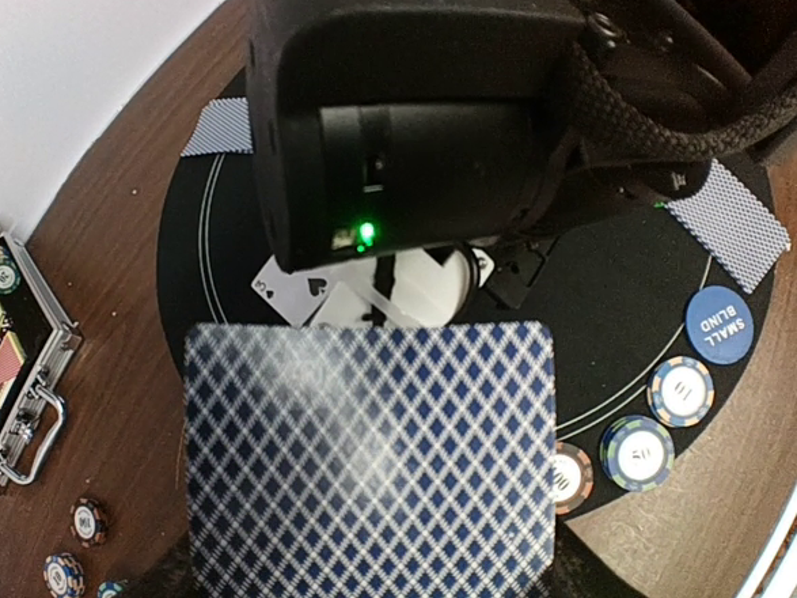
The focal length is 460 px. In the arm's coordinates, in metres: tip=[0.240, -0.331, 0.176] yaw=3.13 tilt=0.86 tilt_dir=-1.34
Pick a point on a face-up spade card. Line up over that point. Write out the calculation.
Face-up spade card: pixel (295, 294)
Spot straight below the gripper: (379, 524)
Error right in the image: about -0.099 m
Error up in the image: about 0.125 m
Image right, in the arm's axes = (cos(yaw), sin(yaw)) = (cos(3.13), sin(3.13)) = (-1.000, 0.012)
Image up, in the arm's axes = (-sin(yaw), cos(yaw)) = (-0.012, -1.000)
Move = error right * image right + error up * image up = -0.099 * (-1.000, 0.012) + 0.125 * (-0.012, -1.000) = (0.098, -0.126) m
Target = tip + move = (0.240, -0.331) + (0.098, -0.126) = (0.338, -0.457) m
Length of the move = sqrt(0.098^2 + (-0.126)^2) = 0.160 m
Lined up to begin with (within 0.02 m)? 0.160 >= 0.02, so no
